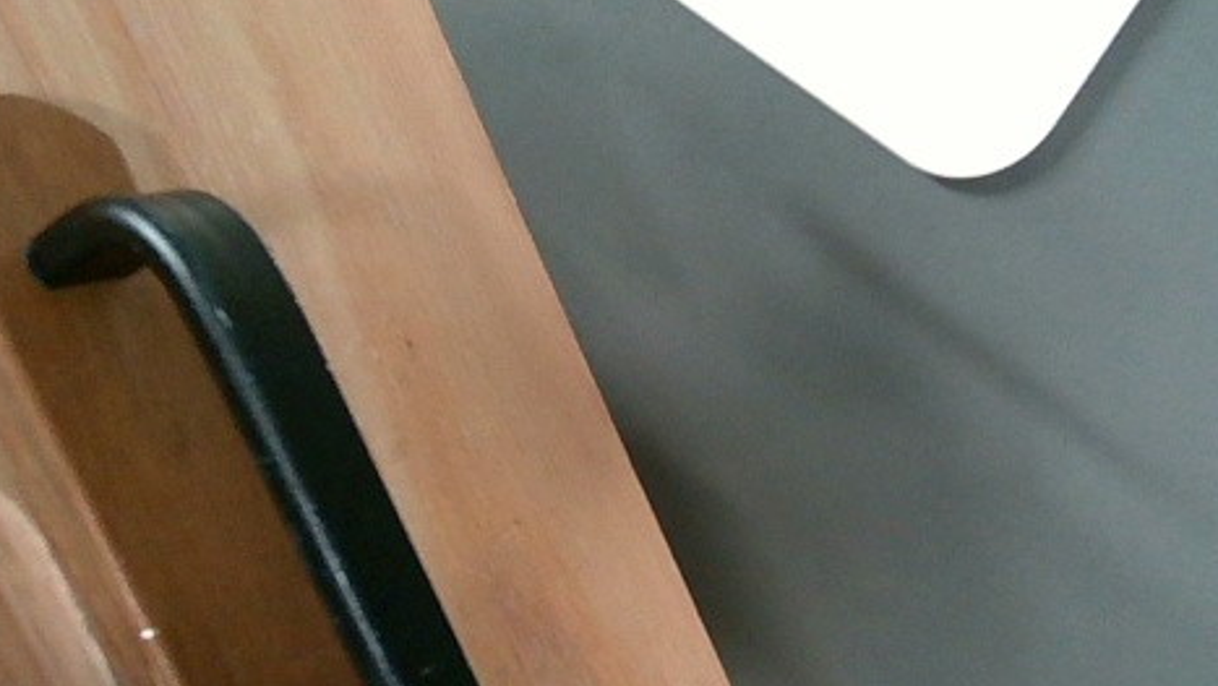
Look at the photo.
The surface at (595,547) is 18 centimetres above the table.
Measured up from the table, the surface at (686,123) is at 0 centimetres.
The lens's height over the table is 35 centimetres.
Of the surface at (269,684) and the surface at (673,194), the surface at (269,684) is higher.
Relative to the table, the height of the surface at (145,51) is 24 centimetres.
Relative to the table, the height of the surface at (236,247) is 26 centimetres.
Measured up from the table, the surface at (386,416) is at 22 centimetres.
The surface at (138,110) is 24 centimetres above the table.
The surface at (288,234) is 23 centimetres above the table.
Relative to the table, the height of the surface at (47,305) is 27 centimetres.
